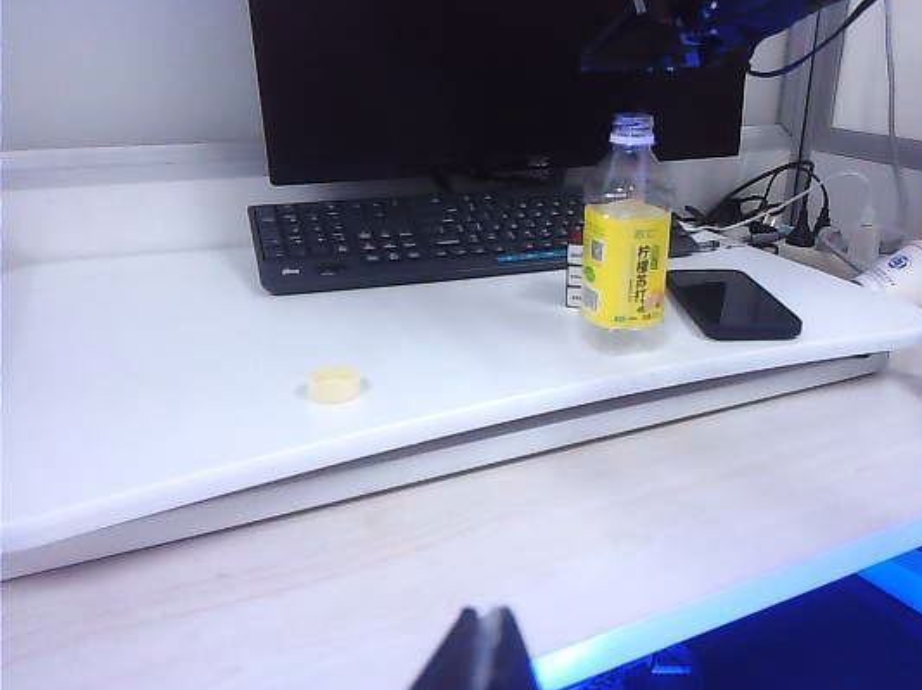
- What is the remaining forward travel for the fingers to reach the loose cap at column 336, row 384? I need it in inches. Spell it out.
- Fourteen inches
